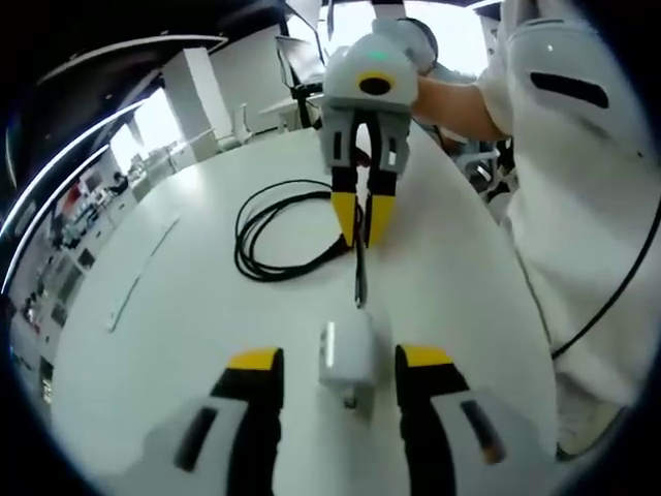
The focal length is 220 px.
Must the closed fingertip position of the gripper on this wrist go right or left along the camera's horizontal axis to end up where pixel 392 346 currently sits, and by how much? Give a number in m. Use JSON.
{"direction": "right", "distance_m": 0.046}

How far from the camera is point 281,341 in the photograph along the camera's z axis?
16.8cm

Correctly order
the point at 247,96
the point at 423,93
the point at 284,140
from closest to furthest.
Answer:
the point at 423,93 < the point at 284,140 < the point at 247,96

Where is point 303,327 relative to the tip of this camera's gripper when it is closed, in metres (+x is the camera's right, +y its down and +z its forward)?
(-0.024, 0.017, 0.050)

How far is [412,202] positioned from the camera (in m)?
0.26

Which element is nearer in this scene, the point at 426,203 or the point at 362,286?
the point at 362,286

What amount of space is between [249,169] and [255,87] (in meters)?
4.12

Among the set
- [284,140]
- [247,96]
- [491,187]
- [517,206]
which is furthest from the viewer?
[247,96]

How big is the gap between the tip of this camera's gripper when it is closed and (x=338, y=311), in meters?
0.06

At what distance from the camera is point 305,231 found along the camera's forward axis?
26.1 centimetres

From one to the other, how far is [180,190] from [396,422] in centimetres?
75.3

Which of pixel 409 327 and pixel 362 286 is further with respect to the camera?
pixel 362 286

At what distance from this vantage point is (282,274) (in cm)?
21.3

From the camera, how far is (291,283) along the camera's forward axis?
210 millimetres

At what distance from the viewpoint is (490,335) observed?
0.424 ft

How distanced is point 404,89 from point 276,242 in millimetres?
214

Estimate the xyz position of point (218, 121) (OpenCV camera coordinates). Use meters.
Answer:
(-2.154, -2.331, 3.098)

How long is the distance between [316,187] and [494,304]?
0.29 metres

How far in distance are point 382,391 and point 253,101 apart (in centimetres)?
461.3

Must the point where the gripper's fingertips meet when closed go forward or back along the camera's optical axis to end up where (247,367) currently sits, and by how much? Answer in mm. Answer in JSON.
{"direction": "back", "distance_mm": 44}

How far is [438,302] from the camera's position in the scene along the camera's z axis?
0.16 meters

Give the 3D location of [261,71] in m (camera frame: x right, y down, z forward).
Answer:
(-1.382, -3.319, 2.929)

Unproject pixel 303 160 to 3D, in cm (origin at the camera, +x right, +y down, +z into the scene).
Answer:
(-6.7, -18.4, 43.2)

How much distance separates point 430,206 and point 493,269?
113 millimetres

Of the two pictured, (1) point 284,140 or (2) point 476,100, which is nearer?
(2) point 476,100

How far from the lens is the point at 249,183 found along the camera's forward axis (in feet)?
1.35

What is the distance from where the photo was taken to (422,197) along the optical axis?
0.26 m
